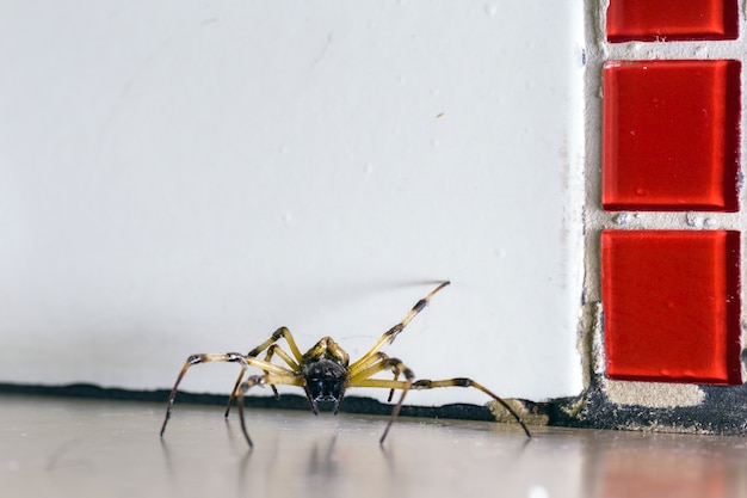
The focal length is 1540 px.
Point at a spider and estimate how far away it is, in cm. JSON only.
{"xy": [329, 374], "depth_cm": 21.8}
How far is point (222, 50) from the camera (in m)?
0.242
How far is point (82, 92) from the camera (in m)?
0.250
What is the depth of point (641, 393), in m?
0.225
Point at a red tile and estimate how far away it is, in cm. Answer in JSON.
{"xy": [672, 305], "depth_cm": 22.4}
